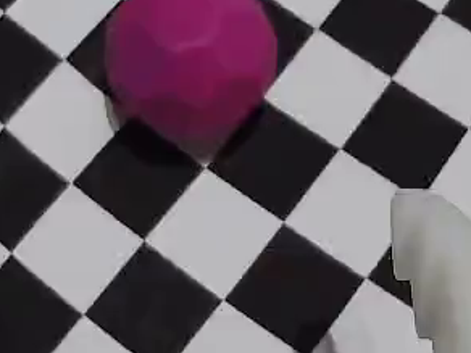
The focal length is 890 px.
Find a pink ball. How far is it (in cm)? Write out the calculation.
Location: (189, 57)
Edges: (111, 11), (264, 96)
Size in pixels = sqrt((264 - 111)^2 + (96 - 11)^2) = 175 px
Real size ≈ 3.4 cm
Depth = focal length * real size / size in pixels = 890 * 3.4 / 175 = 17.3 cm
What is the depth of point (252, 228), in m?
0.176
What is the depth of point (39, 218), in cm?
17.3
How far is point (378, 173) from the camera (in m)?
0.183
